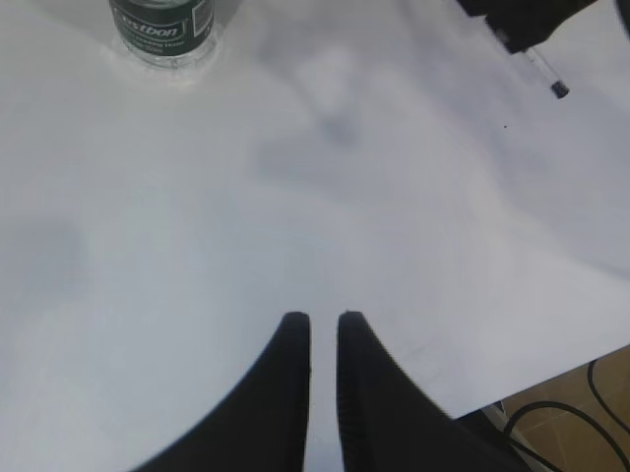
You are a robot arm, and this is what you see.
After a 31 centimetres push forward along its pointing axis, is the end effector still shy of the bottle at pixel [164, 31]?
No.
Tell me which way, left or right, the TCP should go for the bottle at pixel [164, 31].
Left.
